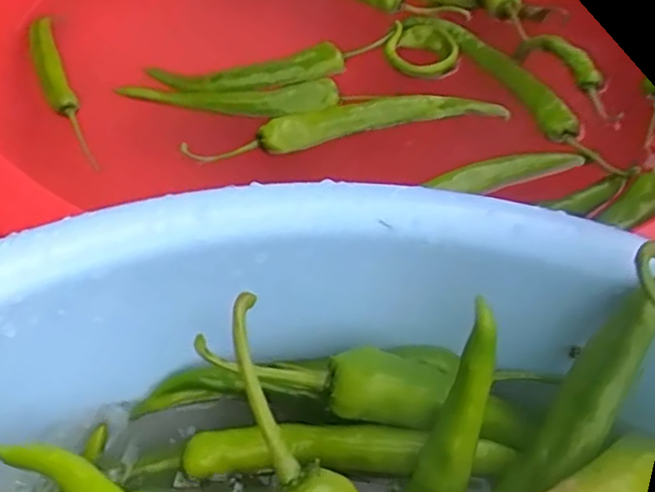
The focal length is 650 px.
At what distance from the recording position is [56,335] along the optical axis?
271mm

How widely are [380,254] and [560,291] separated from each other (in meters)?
0.078

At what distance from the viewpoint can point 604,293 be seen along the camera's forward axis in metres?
0.270

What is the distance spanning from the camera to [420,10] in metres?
0.608

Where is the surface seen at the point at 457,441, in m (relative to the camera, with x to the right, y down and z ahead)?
(0.051, 0.076, 0.253)

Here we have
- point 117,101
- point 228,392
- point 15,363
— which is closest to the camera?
point 15,363

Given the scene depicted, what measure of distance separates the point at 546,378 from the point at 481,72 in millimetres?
331

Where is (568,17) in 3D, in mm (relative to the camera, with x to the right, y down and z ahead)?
(223, -211, 600)

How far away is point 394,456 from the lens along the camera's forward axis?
278mm

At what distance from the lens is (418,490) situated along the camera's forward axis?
26.1cm

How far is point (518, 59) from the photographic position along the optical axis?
1.930 feet

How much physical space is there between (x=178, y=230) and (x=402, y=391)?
114 mm

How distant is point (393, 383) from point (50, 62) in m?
0.435

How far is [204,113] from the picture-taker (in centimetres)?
52.5

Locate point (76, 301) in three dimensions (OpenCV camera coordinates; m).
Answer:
(-0.102, 0.023, 0.266)

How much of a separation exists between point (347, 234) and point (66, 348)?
0.130 metres

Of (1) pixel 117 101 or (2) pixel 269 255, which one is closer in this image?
(2) pixel 269 255

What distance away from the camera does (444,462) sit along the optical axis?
255 mm

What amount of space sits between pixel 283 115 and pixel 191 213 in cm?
24.9

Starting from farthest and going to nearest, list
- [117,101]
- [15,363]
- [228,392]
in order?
[117,101]
[228,392]
[15,363]

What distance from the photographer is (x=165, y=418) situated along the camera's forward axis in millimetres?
308

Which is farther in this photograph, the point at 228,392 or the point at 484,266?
the point at 228,392
